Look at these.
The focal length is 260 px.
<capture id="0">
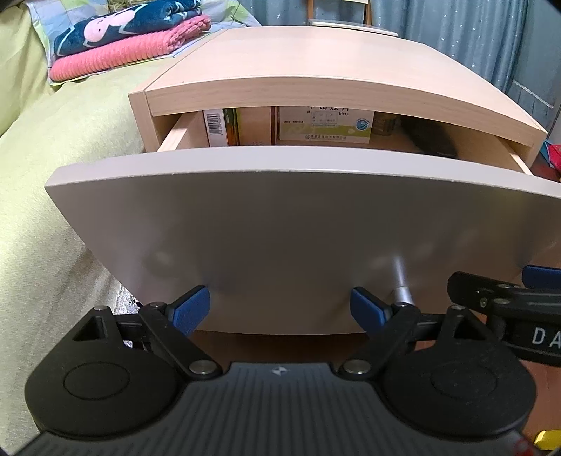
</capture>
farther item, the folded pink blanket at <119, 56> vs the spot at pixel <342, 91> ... folded pink blanket at <119, 56>
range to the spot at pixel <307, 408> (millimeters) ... 48
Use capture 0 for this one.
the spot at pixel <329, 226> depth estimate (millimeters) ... 110
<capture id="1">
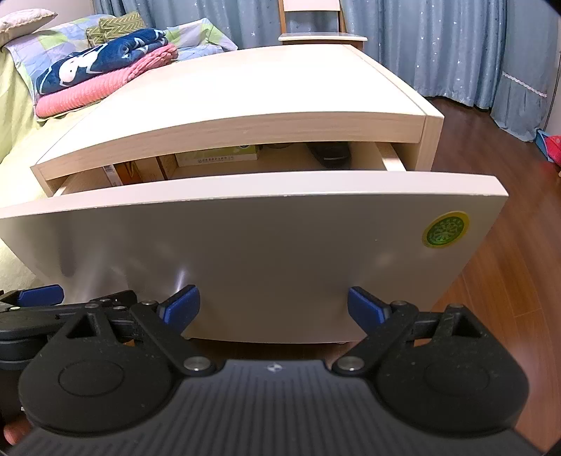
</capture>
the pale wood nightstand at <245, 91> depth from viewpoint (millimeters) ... 199
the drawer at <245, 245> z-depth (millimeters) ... 114
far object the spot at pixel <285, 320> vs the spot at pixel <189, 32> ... spot at pixel <189, 32>
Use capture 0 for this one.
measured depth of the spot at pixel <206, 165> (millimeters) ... 93
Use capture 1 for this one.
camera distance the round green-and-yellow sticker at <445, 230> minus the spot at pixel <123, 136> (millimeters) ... -68
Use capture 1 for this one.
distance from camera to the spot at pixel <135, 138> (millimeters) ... 173
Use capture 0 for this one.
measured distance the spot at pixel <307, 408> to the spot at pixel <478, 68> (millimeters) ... 2047
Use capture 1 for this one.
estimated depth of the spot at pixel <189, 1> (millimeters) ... 1168
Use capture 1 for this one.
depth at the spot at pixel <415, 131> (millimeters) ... 154
